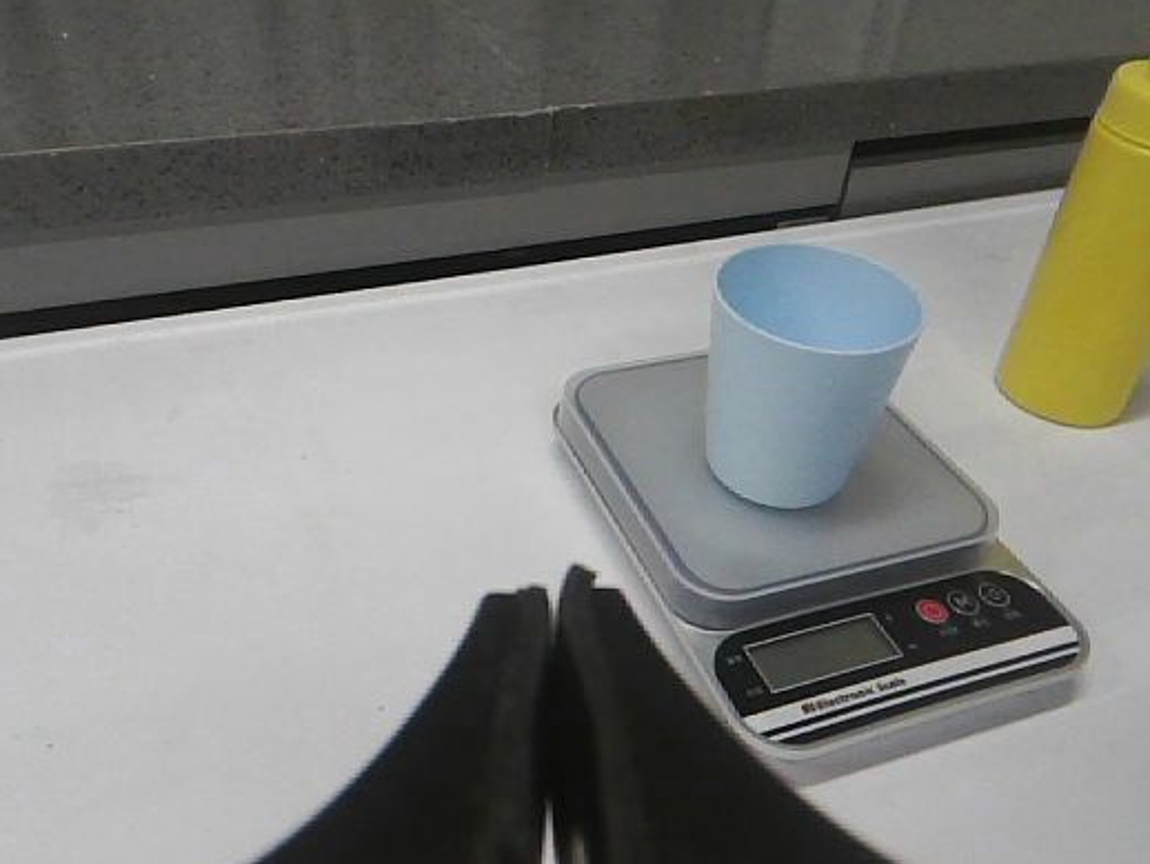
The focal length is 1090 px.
(1) Would a gripper entering from the left border of the photo reach the cup sooner than one entering from the right border?
Solution: no
(2) With 12 o'clock as straight ahead, which is closer to the direction of the cup for a viewer in front of the camera looking back at it: 3 o'clock or 9 o'clock?
Solution: 9 o'clock
